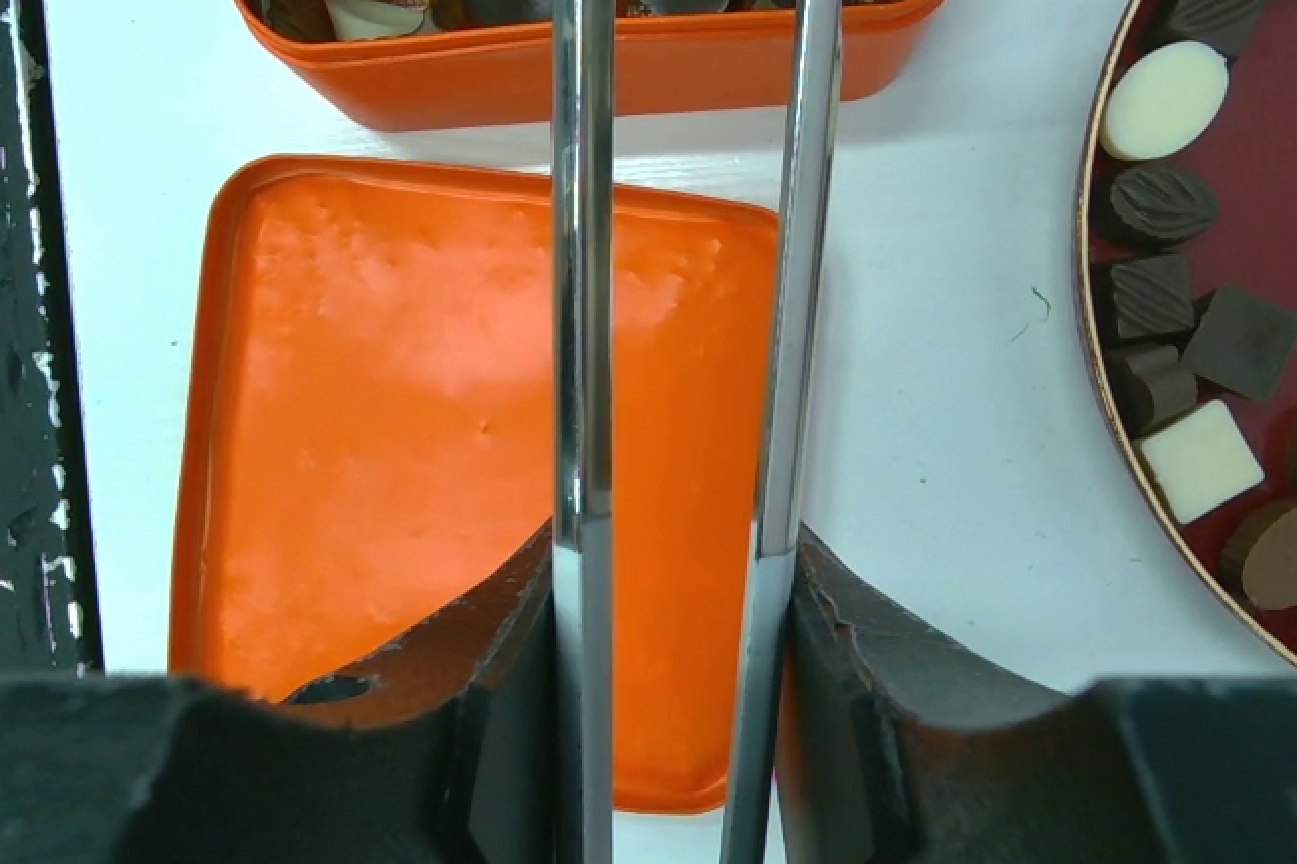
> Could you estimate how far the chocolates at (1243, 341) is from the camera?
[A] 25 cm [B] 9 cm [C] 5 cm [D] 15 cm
A
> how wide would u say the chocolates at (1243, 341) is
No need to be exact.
3 cm
